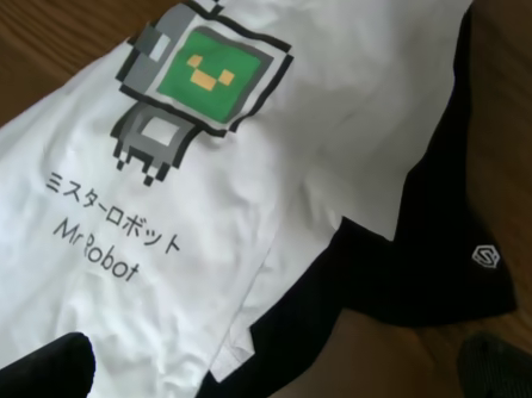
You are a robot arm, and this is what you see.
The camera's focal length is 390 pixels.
Tell me the gap between the fingertips and the white T-shirt near [132, 249].
Answer:
19.0 cm
Estimate the straight-line distance from the gripper tips to the black garment near [417, 274].
Answer:
18.7 cm
